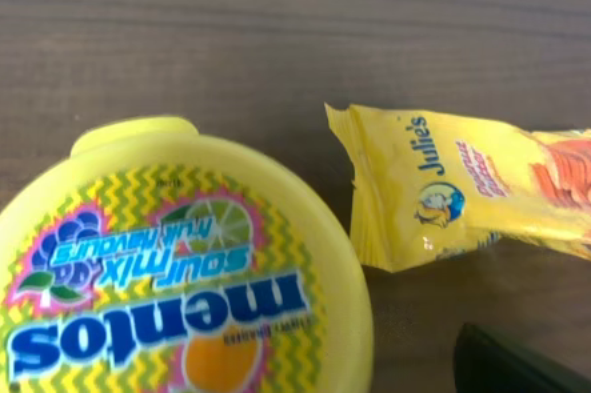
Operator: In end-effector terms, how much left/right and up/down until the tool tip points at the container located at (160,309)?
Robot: left by 1.0 centimetres; up by 3.3 centimetres
